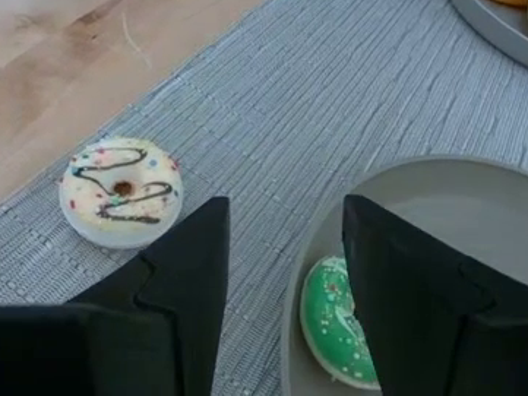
delta to the green donut at column 334, row 335 (gripper frame): 0.019 m right, 0.063 m down and 0.032 m forward
the grey round plate at column 493, row 211 left-right relation to gripper: right
forward reach from the fingertips to the grey round plate at column 493, row 211: 0.110 m
required lateral move for the small white donut at column 122, row 183: left
the small white donut at column 122, row 183 z distance from camera: 0.193 m
